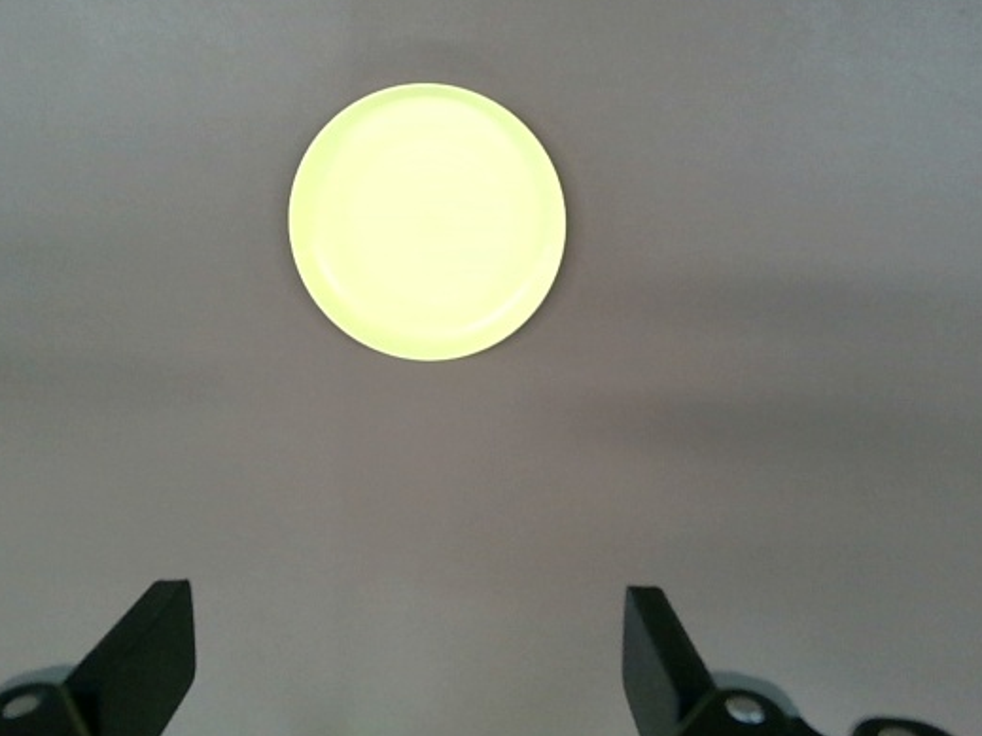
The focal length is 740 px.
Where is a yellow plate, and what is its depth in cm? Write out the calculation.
Location: (428, 203)
Endpoints: (290, 222), (564, 222)
Span in the image = 564 - 290 = 274 px
Physical span ≈ 18.6 cm
Depth = focal length × physical span / span in the image = 740 × 18.6 / 274 = 50.2 cm
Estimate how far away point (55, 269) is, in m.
0.53
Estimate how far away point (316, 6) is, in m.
0.47
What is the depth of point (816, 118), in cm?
47.9
